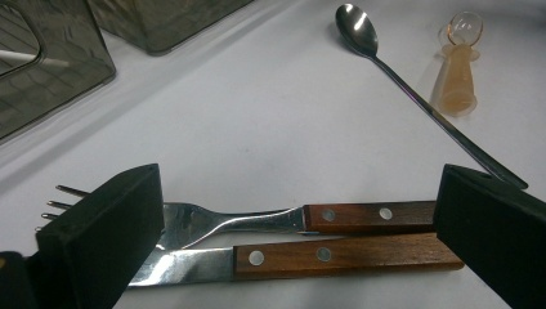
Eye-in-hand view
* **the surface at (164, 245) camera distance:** 0.117 meters.
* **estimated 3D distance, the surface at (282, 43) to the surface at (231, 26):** 0.048 meters.
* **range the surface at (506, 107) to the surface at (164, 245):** 0.238 meters.
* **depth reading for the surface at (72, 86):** 0.166 meters.
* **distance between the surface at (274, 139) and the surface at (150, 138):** 0.071 meters.
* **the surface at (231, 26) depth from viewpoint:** 0.238 meters.
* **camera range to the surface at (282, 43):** 0.227 meters.
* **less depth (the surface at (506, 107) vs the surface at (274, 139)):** The surface at (274, 139).
